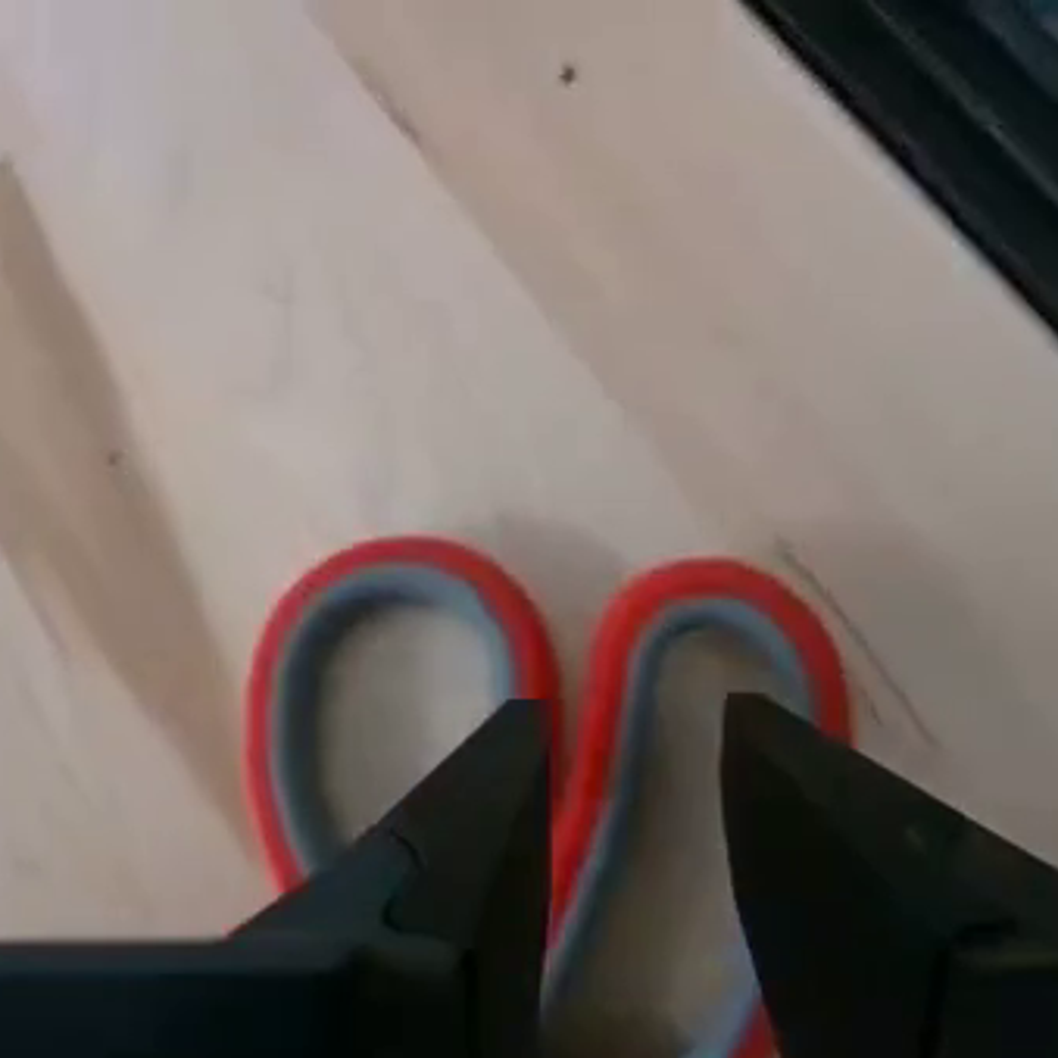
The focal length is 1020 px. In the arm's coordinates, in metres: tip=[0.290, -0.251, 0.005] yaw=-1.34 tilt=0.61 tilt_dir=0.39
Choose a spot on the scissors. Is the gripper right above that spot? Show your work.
Scissors: pixel (694, 594)
Where the gripper would land: (656, 757)
Gap right in the image ≈ 0.005 m
Gap up in the image ≈ 0.019 m
Image right, in the arm's axes = (cos(yaw), sin(yaw)) = (cos(-1.34), sin(-1.34)) = (0.229, -0.973)
Image up, in the arm's axes = (-sin(yaw), cos(yaw)) = (0.973, 0.229)
Move = gap right × image right + gap up × image up = 0.005 × (0.229, -0.973) + 0.019 × (0.973, 0.229) = (0.020, -0.001) m
New position = tip + move = (0.290, -0.251) + (0.020, -0.001) = (0.310, -0.252) m
Distance to move = √(0.020² + (-0.001)²) = 0.02002 m
Lined up (within 0.02 m)? 0.02002 ≥ 0.02, so no
